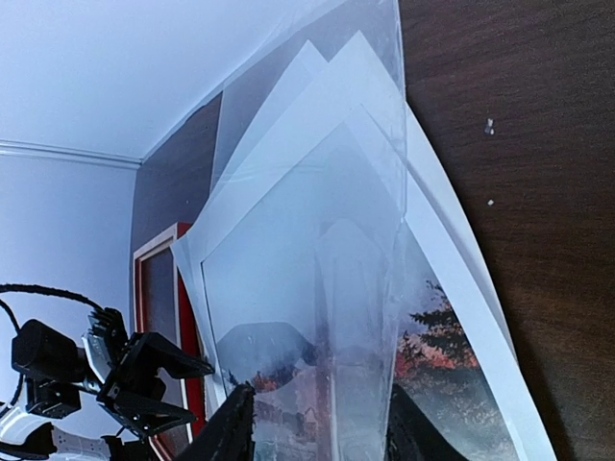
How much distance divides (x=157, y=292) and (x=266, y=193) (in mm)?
381

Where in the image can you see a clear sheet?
(318, 241)

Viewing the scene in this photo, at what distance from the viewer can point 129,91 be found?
423 mm

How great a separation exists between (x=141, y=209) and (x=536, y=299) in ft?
2.507

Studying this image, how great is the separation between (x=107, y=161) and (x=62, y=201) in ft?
0.565

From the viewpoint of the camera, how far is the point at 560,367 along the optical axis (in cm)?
9.7

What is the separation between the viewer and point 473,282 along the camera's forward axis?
132 mm

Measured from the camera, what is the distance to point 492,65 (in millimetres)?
129

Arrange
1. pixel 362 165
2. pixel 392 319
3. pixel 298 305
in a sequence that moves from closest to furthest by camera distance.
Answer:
pixel 392 319 → pixel 362 165 → pixel 298 305

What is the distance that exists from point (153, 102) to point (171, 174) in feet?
0.416

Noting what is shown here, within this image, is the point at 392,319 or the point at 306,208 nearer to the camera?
the point at 392,319

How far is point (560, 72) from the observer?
102 mm

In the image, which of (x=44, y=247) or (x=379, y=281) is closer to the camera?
(x=379, y=281)

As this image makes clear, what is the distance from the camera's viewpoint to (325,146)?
0.216 m

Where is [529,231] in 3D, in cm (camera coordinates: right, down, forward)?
(9.0, 0.1, 11.5)

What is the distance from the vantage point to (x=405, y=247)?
0.162 m

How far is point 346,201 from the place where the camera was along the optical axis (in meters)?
0.197

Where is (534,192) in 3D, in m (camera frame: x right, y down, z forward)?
(0.093, -0.015, 0.114)
